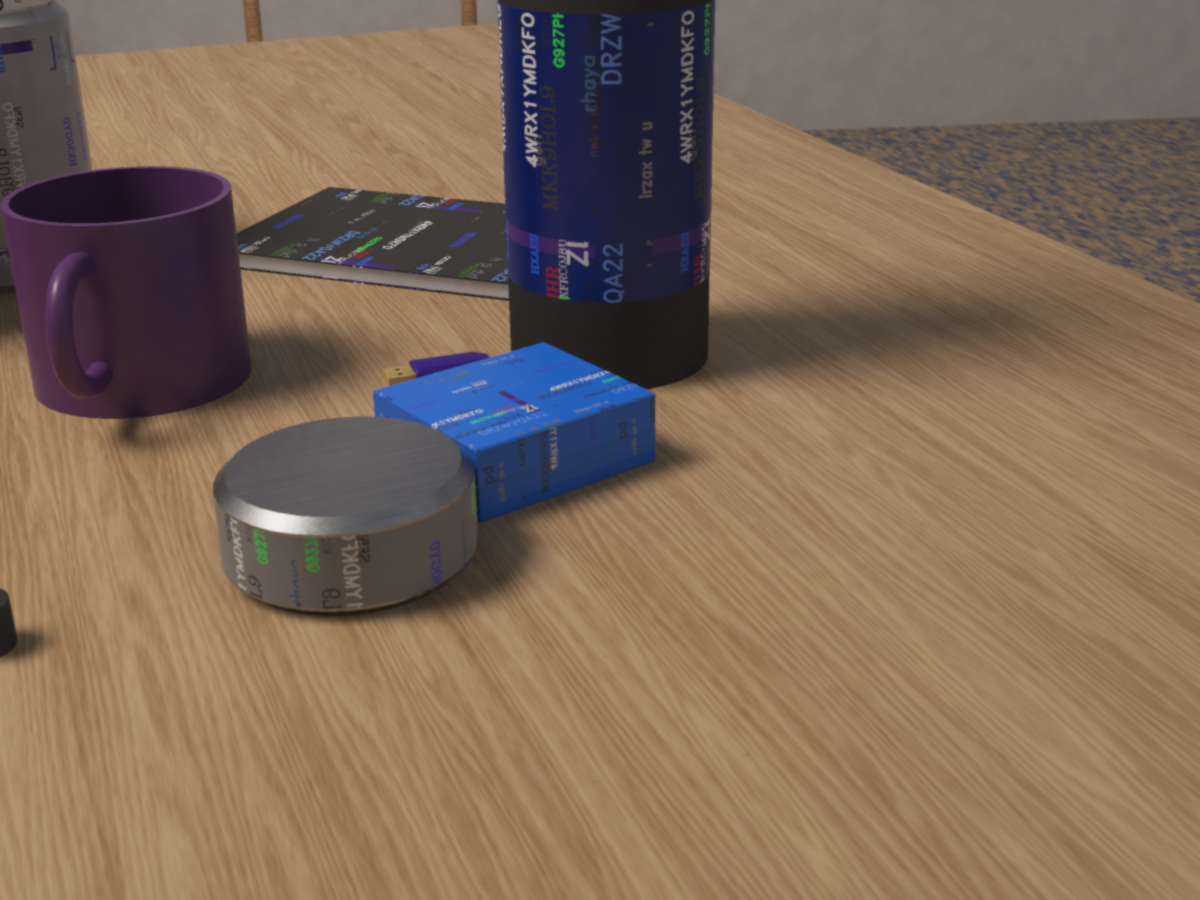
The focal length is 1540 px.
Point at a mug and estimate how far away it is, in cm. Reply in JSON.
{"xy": [129, 290], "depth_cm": 60.7}
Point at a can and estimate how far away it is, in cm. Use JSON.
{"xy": [346, 515], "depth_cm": 47.1}
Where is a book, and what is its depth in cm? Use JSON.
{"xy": [385, 242], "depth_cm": 81.3}
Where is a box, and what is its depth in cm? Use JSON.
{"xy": [531, 423], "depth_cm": 54.9}
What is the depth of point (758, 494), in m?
0.560
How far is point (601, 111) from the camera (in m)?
0.599
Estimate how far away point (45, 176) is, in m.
0.757
